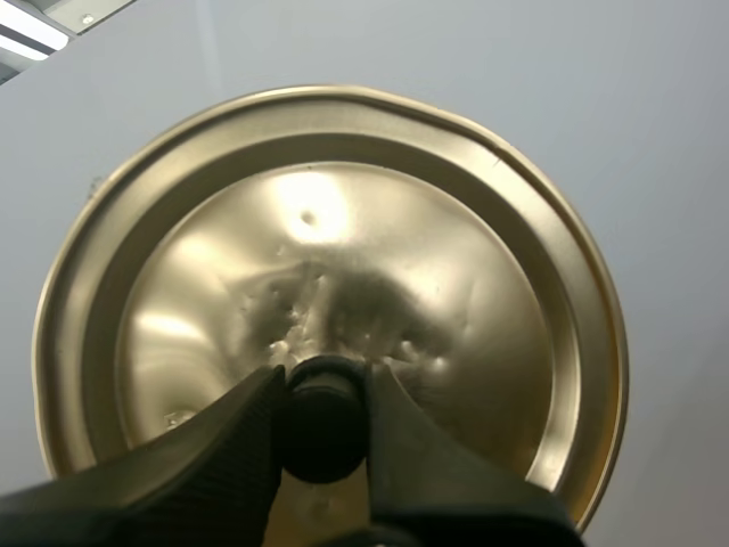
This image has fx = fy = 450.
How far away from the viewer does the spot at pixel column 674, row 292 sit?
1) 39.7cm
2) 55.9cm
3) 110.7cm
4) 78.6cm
1
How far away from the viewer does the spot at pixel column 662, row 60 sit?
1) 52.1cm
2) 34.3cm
2
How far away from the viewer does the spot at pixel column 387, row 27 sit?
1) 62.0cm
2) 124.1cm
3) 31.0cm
3
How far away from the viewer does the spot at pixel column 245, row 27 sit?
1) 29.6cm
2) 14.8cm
1
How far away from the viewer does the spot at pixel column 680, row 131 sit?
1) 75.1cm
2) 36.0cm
2
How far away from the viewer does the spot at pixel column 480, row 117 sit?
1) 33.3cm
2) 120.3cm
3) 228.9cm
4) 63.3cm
1
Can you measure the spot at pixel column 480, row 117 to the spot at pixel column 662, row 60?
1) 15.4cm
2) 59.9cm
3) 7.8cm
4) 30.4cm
1
